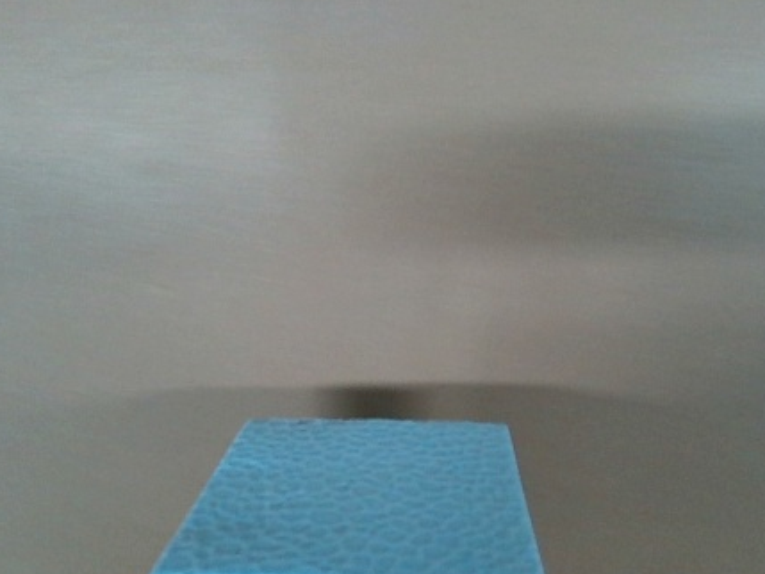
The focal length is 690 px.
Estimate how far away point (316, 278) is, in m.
0.189
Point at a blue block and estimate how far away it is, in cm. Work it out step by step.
Pixel: (341, 541)
Edge pixels: (167, 545), (533, 540)
Size in the image = sqrt((533 - 167)^2 + (545 - 540)^2) = 366 px
True size: about 6.1 cm
Depth = focal length * true size / size in the image = 690 * 6.1 / 366 = 11.5 cm
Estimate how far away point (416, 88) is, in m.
0.176
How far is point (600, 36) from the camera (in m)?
0.172
